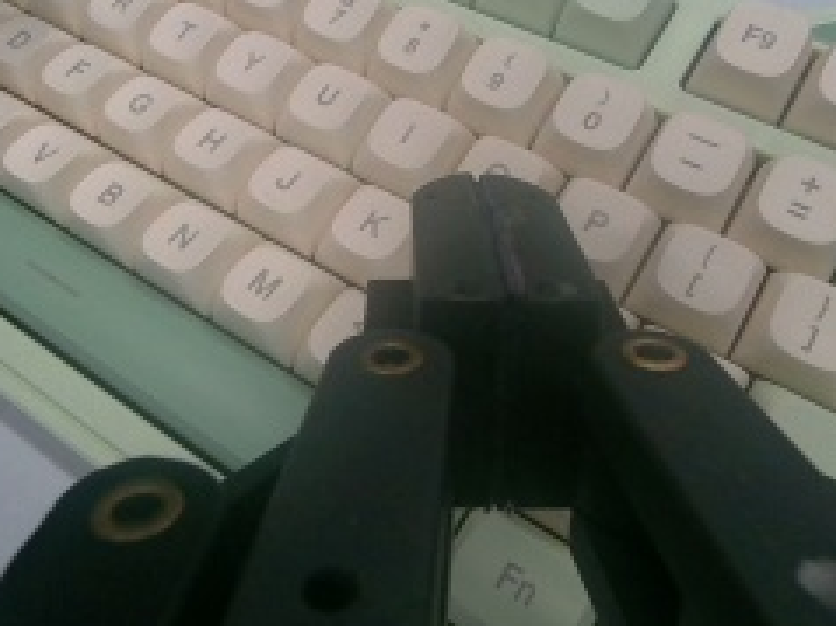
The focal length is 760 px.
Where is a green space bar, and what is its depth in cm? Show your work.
Pixel: (169, 361)
Endpoints: (43, 340), (100, 256)
Size in the image = √((100 − 43)² + (340 − 256)²) = 102 px
Physical size ≈ 1.7 cm
Depth = focal length × physical size ÷ size in the image = 760 × 1.7 ÷ 102 = 12.7 cm
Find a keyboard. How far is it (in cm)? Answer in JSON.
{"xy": [96, 113], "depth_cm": 15.5}
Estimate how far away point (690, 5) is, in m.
0.153
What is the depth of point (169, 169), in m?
0.148
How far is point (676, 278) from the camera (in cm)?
12.3
